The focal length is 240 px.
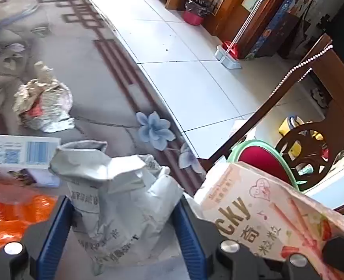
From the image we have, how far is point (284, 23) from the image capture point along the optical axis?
2.205 m

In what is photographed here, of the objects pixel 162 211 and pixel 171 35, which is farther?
pixel 171 35

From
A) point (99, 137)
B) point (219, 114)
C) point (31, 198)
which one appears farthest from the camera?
point (219, 114)

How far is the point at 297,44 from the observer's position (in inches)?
109.05

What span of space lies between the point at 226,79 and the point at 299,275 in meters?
2.037

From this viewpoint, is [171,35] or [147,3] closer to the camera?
[171,35]

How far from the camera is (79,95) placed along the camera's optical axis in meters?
0.323

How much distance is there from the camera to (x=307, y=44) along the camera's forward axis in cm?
298.7

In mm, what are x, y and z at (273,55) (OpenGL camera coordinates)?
(1341, 1051, -2789)

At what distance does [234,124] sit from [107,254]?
1.671m

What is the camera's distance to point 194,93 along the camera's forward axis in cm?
168.1

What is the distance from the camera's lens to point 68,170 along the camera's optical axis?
0.307 feet

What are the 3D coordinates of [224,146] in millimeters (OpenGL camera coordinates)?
(171, -21, -777)

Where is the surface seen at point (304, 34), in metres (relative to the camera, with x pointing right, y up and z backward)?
(1.834, 1.354, -2.670)

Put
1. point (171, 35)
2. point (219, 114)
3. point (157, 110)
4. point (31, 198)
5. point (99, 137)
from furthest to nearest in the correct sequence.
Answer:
point (171, 35)
point (219, 114)
point (157, 110)
point (99, 137)
point (31, 198)

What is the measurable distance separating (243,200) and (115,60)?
0.338 m

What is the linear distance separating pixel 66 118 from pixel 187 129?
1.219 meters

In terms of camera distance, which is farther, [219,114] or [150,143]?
[219,114]

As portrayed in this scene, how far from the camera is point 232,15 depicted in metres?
2.166

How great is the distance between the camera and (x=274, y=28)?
2167 millimetres

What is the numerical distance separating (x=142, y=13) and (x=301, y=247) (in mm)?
2384

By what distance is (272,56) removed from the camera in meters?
2.782

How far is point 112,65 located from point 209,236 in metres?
0.356
